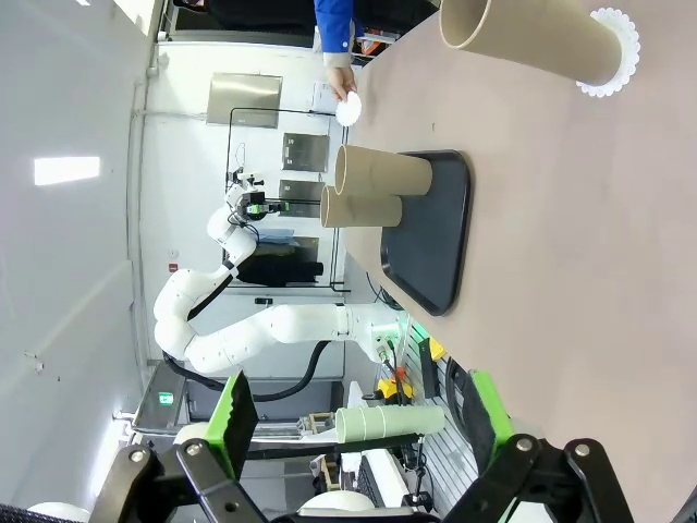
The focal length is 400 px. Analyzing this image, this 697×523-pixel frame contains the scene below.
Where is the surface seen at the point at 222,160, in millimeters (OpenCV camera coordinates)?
(-1435, -1212, 4042)

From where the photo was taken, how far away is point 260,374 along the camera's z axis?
15.048 feet

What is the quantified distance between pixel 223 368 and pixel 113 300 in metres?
3.04

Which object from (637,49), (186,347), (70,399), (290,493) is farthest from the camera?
(290,493)

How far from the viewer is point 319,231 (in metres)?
4.48

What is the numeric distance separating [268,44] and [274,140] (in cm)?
115.3

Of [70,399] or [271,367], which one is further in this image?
[271,367]

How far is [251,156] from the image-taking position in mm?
4106

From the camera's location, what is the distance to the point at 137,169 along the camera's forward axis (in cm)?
367.8

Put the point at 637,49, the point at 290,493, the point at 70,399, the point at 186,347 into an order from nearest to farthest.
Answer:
the point at 637,49
the point at 186,347
the point at 70,399
the point at 290,493

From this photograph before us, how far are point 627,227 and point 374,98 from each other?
2.847 feet

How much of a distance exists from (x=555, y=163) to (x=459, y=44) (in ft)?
0.58

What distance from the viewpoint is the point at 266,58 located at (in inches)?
154.47

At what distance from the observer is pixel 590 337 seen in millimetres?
328

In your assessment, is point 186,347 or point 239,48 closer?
point 186,347

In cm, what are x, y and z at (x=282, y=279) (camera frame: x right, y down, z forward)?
(-80.7, 8.6, 440.3)

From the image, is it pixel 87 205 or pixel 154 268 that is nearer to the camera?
pixel 87 205

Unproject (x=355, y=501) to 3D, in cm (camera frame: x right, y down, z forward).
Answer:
(0.2, 30.2, 46.0)

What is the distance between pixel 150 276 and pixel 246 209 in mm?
3606

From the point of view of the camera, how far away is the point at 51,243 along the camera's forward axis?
2188mm

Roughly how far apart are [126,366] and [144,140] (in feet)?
8.24

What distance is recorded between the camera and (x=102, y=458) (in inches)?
112.69

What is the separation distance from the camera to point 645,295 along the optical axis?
10.47 inches
